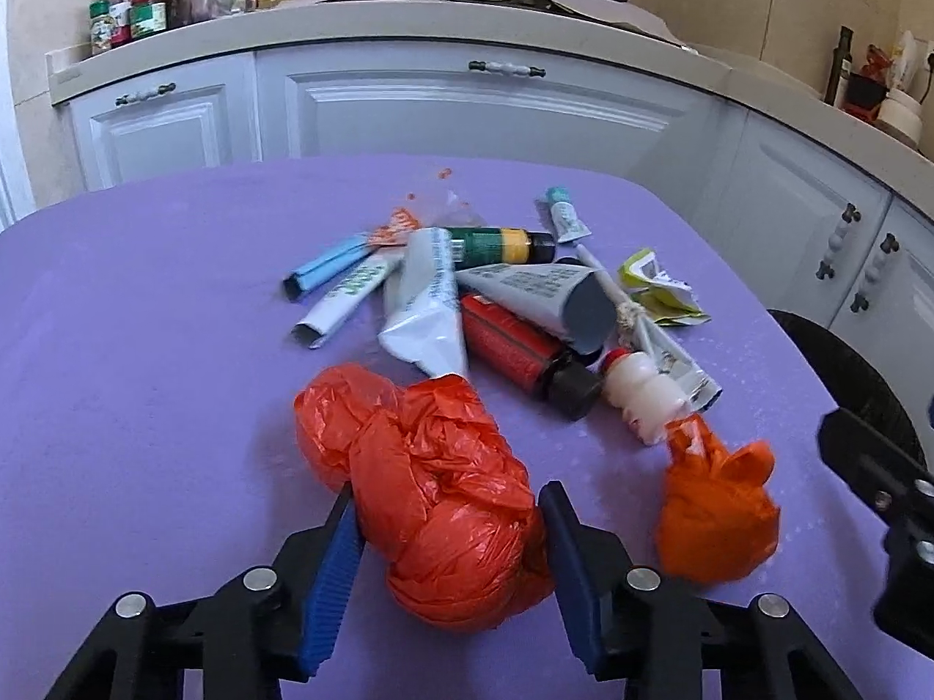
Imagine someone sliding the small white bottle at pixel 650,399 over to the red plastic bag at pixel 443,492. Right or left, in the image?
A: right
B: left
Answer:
B
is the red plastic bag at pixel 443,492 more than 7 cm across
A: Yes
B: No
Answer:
B
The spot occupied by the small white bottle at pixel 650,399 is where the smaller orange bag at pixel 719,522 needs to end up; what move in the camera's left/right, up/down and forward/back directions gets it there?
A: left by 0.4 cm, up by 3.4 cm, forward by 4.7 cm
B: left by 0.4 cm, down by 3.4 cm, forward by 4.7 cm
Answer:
A
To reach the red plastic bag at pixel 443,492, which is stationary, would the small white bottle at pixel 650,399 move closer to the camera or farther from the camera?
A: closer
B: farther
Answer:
A
